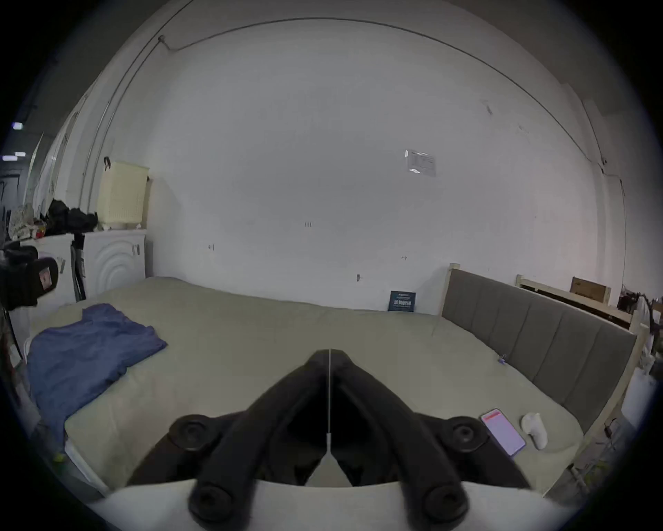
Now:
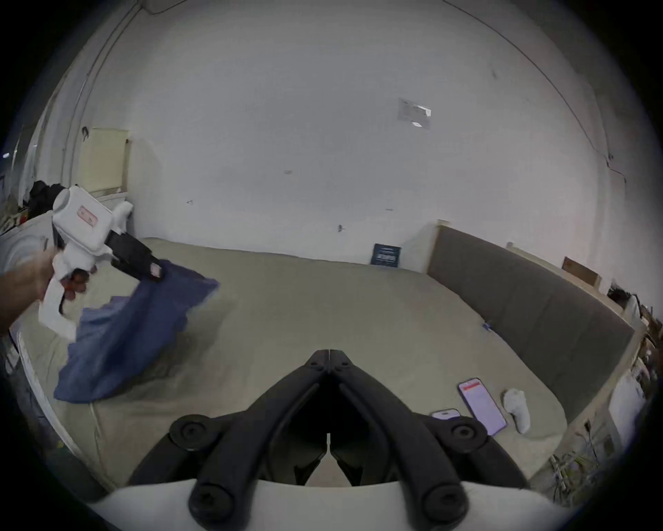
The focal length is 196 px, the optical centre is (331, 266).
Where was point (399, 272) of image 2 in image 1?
[415, 316]
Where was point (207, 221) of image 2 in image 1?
[228, 267]
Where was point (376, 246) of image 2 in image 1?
[392, 293]
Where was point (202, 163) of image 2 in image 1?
[224, 210]
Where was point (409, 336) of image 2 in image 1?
[431, 377]
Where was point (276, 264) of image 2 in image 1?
[299, 313]
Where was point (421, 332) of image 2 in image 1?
[442, 372]
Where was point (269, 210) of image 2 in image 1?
[289, 260]
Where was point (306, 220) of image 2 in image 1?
[325, 270]
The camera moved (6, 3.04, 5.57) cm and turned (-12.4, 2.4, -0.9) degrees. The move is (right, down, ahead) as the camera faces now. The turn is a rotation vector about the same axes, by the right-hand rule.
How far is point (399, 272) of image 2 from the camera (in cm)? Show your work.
Match in image 1: (415, 316)
Lens distortion: too large to triangulate
Depth ≈ 108.1 cm
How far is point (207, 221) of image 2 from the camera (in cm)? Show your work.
Match in image 1: (228, 267)
Lens distortion: too large to triangulate
Depth ≈ 105.0 cm
